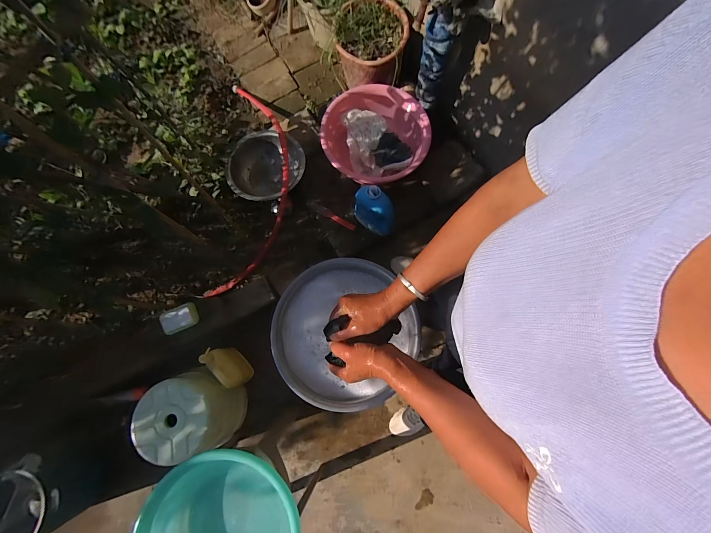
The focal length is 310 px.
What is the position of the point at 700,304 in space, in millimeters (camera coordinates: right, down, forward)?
(173, 19, 155)

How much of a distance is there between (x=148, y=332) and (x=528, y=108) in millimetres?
1544

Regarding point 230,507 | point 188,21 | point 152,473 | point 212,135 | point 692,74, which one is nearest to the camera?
point 692,74

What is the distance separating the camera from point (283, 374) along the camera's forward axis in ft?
2.467

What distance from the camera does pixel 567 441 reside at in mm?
208

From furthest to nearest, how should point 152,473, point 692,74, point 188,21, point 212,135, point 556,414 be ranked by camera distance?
point 188,21, point 212,135, point 152,473, point 556,414, point 692,74

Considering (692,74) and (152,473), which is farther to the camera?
(152,473)

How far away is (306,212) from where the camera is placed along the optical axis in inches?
53.71

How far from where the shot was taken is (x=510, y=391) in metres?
0.247

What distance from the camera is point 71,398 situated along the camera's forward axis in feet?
3.767

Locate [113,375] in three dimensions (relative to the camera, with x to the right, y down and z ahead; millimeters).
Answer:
(-904, 408, 1158)

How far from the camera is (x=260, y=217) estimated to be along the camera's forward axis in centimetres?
132.9

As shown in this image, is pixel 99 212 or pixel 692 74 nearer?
pixel 692 74

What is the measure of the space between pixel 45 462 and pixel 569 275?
4.931 ft

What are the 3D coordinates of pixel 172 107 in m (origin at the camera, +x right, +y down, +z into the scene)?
(-0.827, -0.716, 1.396)

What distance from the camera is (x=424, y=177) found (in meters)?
1.363

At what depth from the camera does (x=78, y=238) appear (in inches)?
48.65

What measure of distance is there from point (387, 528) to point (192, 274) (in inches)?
47.44

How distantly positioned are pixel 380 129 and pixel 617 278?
4.101 feet

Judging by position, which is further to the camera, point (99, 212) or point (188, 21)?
point (188, 21)

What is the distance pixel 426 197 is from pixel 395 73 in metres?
0.520

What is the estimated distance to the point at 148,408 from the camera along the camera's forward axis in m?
0.988

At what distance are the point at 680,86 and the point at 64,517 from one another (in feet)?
5.439
